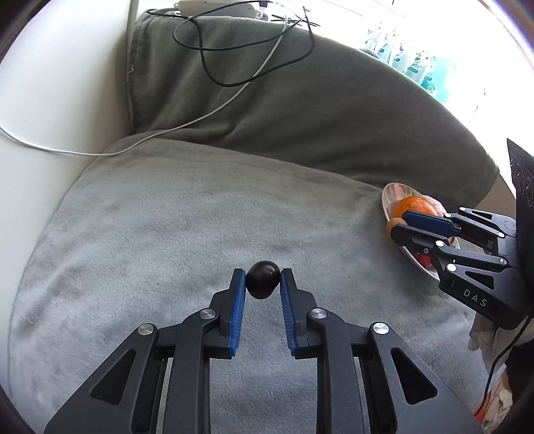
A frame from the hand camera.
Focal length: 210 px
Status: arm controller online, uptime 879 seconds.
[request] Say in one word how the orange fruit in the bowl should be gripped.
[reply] Gently
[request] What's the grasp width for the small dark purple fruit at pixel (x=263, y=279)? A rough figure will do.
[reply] My estimate is 18 millimetres.
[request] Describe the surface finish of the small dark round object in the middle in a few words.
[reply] Smooth and shiny
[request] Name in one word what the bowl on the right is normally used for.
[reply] Holding
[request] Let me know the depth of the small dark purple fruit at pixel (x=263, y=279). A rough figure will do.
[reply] 110 millimetres or so.
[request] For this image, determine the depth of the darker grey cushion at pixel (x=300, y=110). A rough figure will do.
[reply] About 256 millimetres.
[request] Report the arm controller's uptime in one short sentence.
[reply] The arm controller has been up for 879 seconds.
